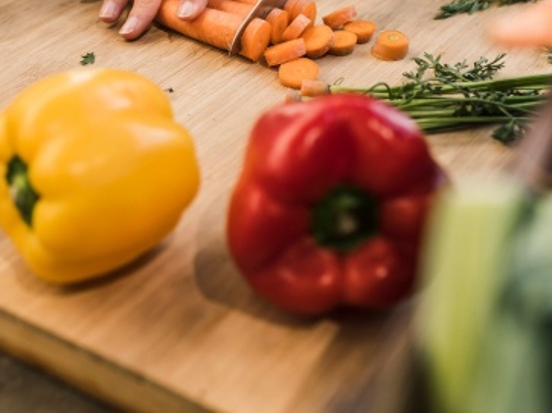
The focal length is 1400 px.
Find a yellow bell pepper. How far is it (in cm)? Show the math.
Location: (87, 172)
Edges: (9, 236), (170, 104)
Size in pixels = sqrt((170 - 9)**2 + (236 - 104)**2) = 208 px
Real size ~ 9.1 cm
Depth = focal length * real size / size in pixels = 1400 * 9.1 / 208 = 61.2 cm
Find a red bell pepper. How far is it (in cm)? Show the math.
Location: (333, 204)
Edges: (288, 310), (375, 99)
Size in pixels = sqrt((375 - 288)**2 + (310 - 99)**2) = 228 px
Real size ~ 9.6 cm
Depth = focal length * real size / size in pixels = 1400 * 9.6 / 228 = 58.9 cm
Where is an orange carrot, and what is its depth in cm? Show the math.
Location: (215, 28)
Edges: (157, 12), (269, 43)
Size in pixels = sqrt((269 - 157)**2 + (43 - 12)**2) = 116 px
Real size ~ 6.8 cm
Depth = focal length * real size / size in pixels = 1400 * 6.8 / 116 = 82.1 cm
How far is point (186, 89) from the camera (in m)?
0.787
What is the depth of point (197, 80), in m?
0.797
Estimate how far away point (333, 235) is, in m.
0.588
